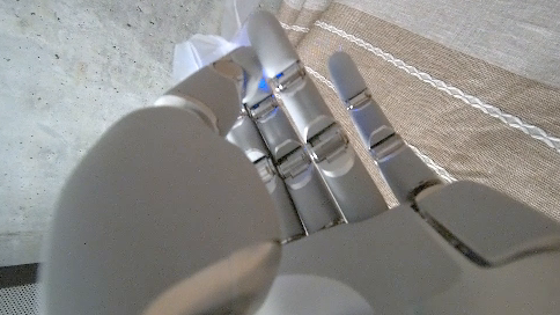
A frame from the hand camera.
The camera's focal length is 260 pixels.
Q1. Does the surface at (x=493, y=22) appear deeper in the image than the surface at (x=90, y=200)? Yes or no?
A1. Yes

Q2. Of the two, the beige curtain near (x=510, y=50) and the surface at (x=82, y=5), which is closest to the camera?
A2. The beige curtain near (x=510, y=50)

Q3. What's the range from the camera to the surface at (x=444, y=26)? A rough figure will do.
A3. Roughly 43 centimetres

